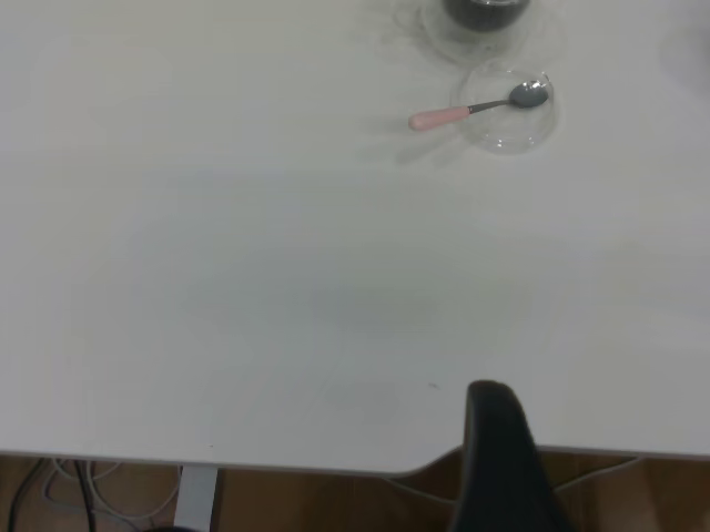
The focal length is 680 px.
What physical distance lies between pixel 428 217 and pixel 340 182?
2.94 inches

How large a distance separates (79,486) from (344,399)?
0.797m

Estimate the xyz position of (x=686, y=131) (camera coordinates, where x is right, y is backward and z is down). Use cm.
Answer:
(26.4, -56.2, -11.7)

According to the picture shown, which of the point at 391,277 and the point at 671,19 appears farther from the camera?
the point at 671,19

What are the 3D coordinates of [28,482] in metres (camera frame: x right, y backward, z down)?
(-0.525, -1.078, 0.329)

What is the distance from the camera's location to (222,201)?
51.6cm

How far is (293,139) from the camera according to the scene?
54.4 cm

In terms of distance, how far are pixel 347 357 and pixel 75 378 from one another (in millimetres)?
180

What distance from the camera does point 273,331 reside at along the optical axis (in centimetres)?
47.3

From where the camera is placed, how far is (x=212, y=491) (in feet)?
3.395

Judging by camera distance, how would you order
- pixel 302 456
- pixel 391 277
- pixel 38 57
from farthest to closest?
pixel 38 57 → pixel 391 277 → pixel 302 456

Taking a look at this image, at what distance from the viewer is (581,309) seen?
1.612ft

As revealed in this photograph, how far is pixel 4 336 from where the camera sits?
0.462 metres

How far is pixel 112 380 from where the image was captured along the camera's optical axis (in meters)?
0.453

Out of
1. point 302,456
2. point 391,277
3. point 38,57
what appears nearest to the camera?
point 302,456

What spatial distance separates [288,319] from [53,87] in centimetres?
27.9

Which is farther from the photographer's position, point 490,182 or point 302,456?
point 490,182

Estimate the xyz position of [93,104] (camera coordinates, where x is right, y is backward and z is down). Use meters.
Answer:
(-0.214, -0.547, -0.135)

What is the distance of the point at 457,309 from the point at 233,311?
0.159m

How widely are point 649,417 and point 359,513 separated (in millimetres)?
682

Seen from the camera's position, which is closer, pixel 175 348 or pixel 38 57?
pixel 175 348

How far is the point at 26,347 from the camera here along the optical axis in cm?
46.0

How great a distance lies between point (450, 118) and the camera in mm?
555
